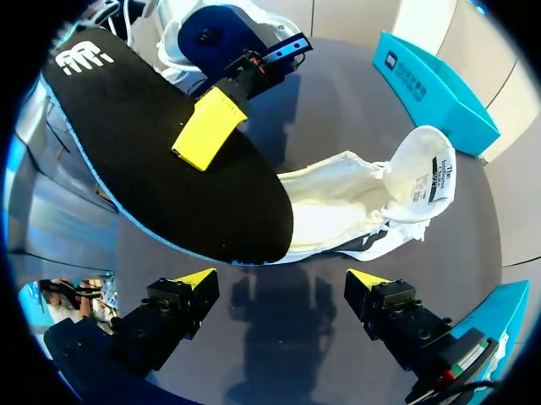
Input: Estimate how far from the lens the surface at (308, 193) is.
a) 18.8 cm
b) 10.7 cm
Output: a) 18.8 cm
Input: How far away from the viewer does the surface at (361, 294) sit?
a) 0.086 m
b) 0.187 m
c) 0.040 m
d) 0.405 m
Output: a) 0.086 m
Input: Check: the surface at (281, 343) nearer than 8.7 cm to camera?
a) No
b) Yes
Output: a) No
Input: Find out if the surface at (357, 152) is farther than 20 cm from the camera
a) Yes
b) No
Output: a) Yes
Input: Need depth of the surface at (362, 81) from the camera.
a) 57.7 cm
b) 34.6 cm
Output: b) 34.6 cm
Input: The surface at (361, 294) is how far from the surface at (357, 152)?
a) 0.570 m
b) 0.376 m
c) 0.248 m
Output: c) 0.248 m
